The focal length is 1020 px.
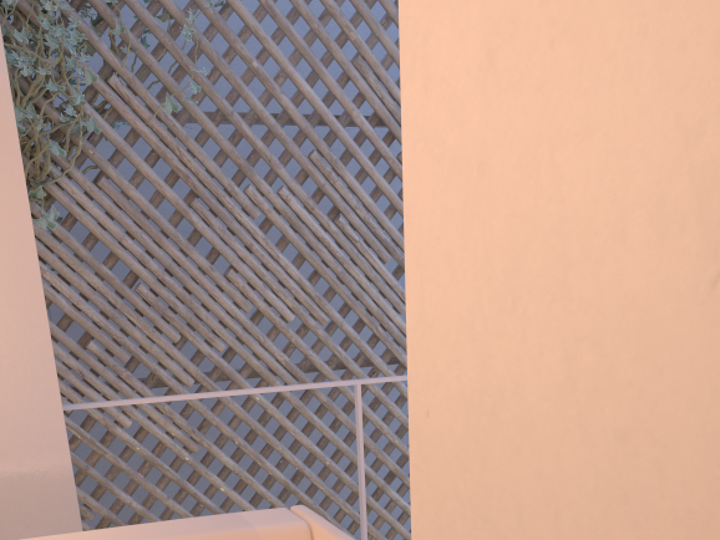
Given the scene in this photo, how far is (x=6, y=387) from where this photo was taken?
69.3 inches

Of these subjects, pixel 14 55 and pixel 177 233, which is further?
pixel 177 233

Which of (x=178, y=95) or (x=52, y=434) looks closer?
(x=52, y=434)

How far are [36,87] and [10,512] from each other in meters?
1.76

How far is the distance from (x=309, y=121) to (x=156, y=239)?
2.21 feet

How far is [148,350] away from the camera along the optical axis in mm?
3497

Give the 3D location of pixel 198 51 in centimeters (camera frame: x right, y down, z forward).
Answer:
(-49, -60, 365)

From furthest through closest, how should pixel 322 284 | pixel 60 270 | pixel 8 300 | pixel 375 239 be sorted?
pixel 322 284
pixel 375 239
pixel 60 270
pixel 8 300

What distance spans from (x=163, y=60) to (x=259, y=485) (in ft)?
6.46

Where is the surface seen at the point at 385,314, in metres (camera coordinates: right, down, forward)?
(0.09, 0.16, 3.93)

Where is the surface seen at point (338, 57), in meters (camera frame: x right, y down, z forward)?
(-0.07, -0.61, 3.81)

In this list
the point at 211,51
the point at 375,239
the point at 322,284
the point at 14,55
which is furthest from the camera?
the point at 322,284

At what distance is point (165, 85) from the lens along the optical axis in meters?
3.55

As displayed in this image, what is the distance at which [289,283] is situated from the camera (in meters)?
3.72

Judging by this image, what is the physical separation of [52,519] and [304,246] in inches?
80.8

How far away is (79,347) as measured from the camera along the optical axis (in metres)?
3.39

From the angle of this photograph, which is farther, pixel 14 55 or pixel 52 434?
pixel 14 55

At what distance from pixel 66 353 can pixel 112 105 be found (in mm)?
718

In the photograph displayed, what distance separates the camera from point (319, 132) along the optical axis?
5132 millimetres

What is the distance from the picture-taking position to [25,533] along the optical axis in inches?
69.5

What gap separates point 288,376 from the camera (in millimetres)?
3723

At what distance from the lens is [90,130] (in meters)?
3.38

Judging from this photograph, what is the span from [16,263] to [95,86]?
1.75m
